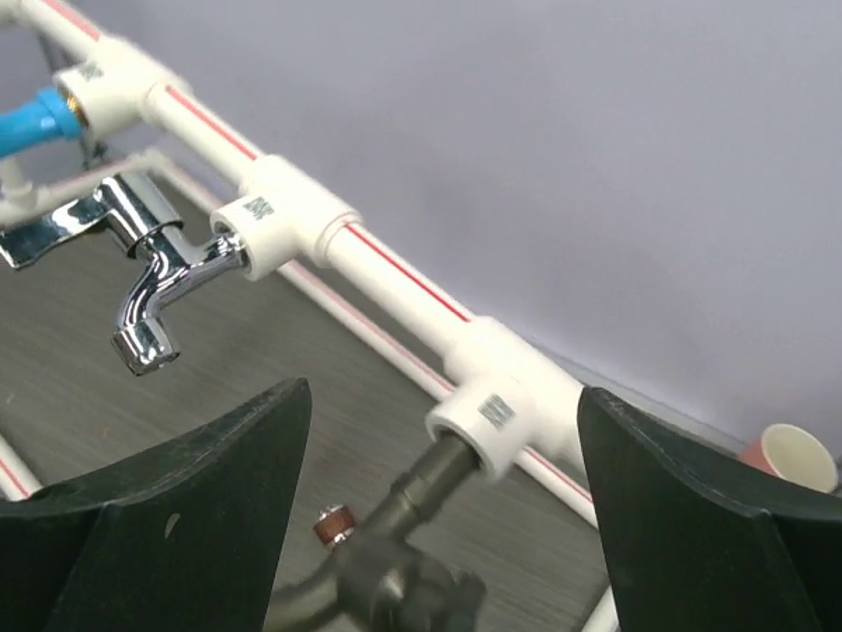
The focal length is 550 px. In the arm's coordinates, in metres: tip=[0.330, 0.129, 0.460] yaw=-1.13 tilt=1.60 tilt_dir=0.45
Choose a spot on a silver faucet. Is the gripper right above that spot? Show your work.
Silver faucet: pixel (127, 204)
Where the gripper would land: (413, 501)
Gap right in the image ~ -0.134 m
Gap up in the image ~ 0.113 m
Image right, in the arm's axes = (cos(yaw), sin(yaw)) = (cos(-1.13), sin(-1.13)) = (0.427, -0.904)
Image up, in the arm's axes = (-sin(yaw), cos(yaw)) = (0.904, 0.427)
Move = gap right * image right + gap up * image up = -0.134 * (0.427, -0.904) + 0.113 * (0.904, 0.427) = (0.045, 0.169) m
New position = tip + move = (0.330, 0.129) + (0.045, 0.169) = (0.375, 0.298) m
Length of the move = sqrt(0.045**2 + 0.169**2) = 0.175 m
Lined up (within 0.02 m)? 0.175 >= 0.02, so no
